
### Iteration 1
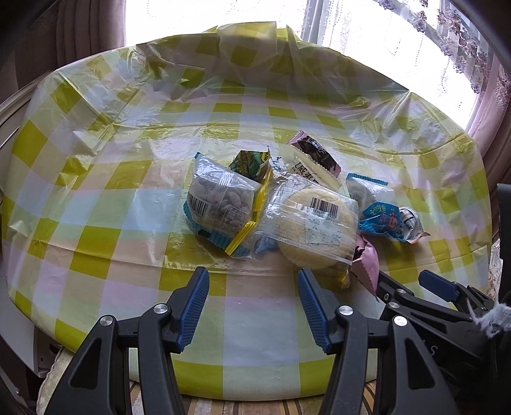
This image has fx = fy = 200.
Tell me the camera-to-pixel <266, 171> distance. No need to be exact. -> 19 centimeters
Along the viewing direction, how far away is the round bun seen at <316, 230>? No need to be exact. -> 15 centimeters
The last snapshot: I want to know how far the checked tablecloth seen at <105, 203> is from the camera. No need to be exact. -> 18 centimeters
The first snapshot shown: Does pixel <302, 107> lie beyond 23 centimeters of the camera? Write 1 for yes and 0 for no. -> 1

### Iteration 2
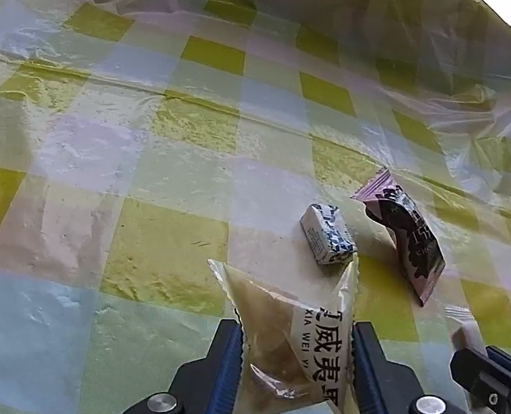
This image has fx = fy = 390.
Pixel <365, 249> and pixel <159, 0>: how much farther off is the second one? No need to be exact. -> 12 centimeters

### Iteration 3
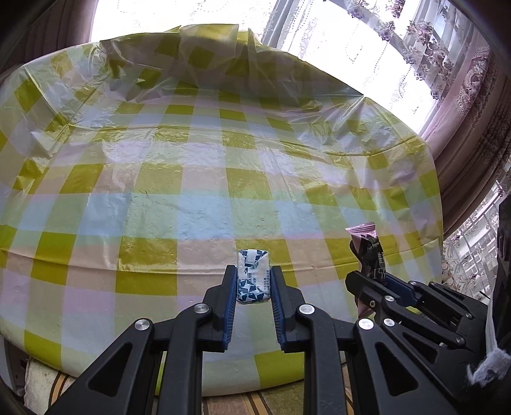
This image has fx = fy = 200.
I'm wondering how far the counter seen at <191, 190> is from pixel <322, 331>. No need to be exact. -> 20 centimeters
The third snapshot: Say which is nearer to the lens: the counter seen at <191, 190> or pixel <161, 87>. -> the counter seen at <191, 190>
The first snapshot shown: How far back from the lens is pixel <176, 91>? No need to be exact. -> 36 centimeters
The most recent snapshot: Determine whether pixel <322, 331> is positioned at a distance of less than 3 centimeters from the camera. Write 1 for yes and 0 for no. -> 0
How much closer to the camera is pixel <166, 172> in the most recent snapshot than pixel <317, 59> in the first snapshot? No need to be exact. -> 14 centimeters
